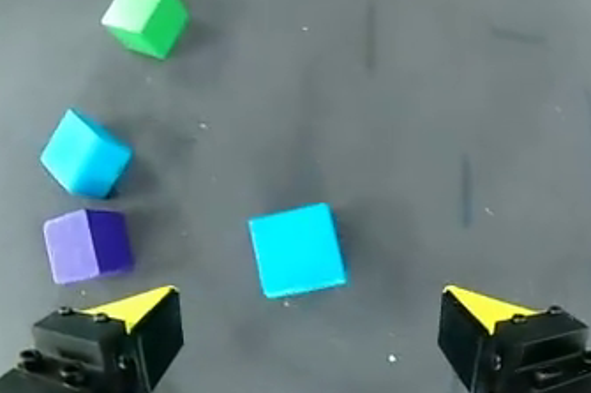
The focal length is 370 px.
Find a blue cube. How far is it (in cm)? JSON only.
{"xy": [295, 240], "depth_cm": 13.3}
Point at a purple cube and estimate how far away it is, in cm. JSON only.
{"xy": [87, 240], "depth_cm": 13.4}
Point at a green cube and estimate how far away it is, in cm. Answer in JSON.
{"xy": [145, 16], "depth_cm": 15.5}
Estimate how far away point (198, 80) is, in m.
0.179
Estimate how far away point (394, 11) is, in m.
0.182
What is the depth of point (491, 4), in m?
0.181
